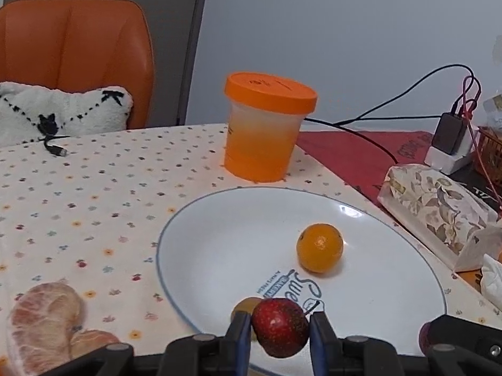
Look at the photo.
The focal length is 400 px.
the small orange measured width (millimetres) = 37
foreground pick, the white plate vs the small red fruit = small red fruit
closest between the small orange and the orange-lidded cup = small orange
